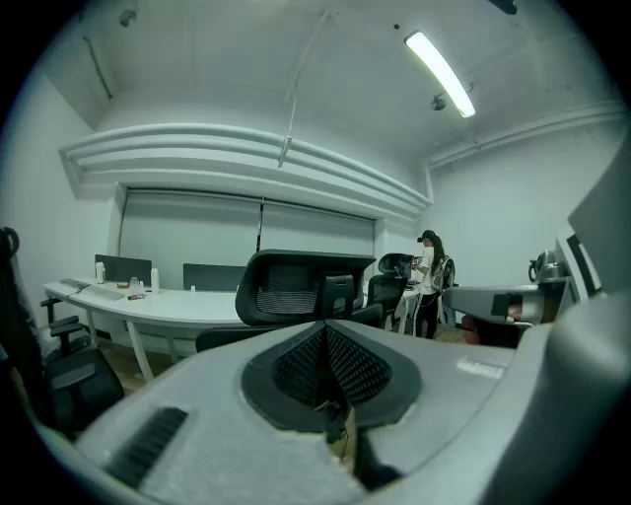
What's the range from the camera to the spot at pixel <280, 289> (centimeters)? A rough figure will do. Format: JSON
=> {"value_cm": 26}
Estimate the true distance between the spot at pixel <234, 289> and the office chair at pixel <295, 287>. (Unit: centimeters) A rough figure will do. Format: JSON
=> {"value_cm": 126}
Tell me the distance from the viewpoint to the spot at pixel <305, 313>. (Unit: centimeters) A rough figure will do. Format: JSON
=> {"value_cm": 28}
